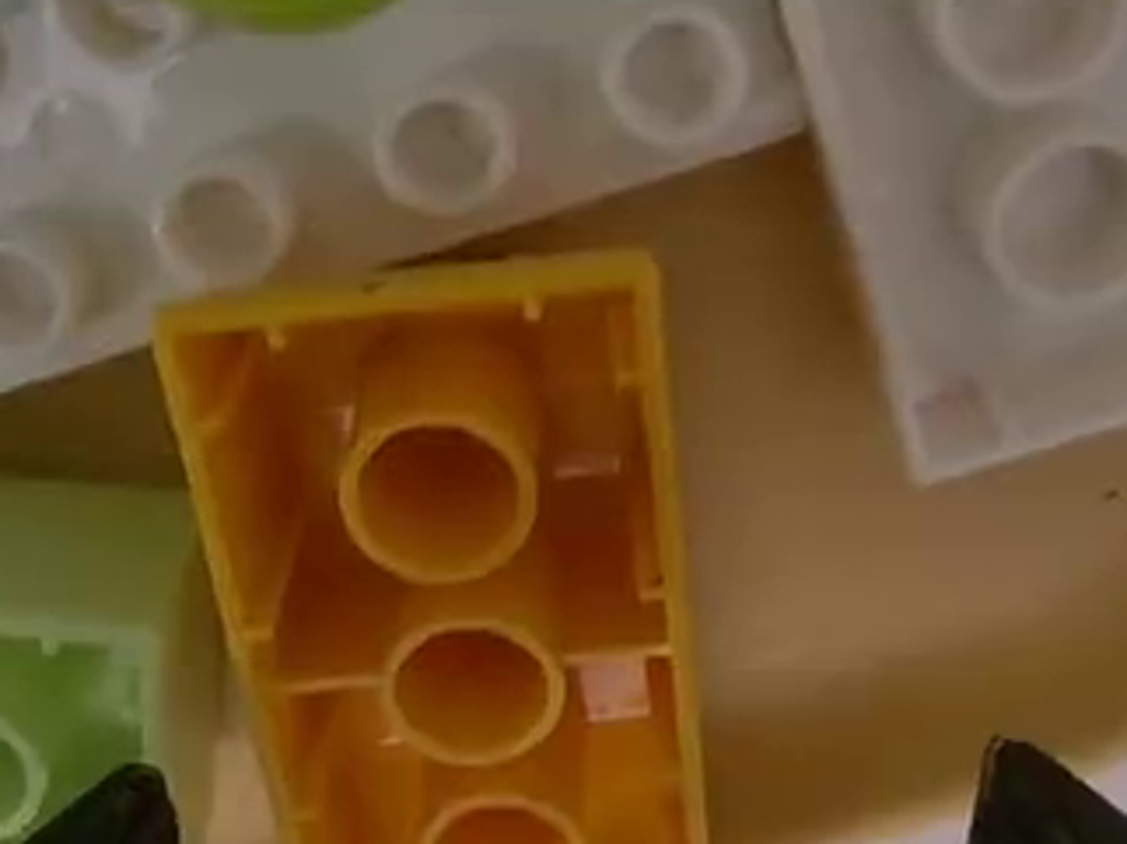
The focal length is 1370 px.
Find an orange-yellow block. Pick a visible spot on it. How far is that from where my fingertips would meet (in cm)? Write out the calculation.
Where the fingertips would meet: at (576, 828), depth: about 9.5 cm
Orange-yellow block: at (435, 474), depth: about 9.7 cm
Forward = object depth - fingertip depth = 9.7 - 9.5 = 0.2 cm
Right of the fingertips: about -1.0 cm
Down from the fingertips: about -2.4 cm
Distance = sqrt(forward^2 + right^2 + down^2) = sqrt(0.2^2 + (-1.0)^2 + (-2.4)^2) = 2.6 cm
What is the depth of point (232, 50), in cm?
9.0
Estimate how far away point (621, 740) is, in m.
0.106
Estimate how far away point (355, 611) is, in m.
0.099
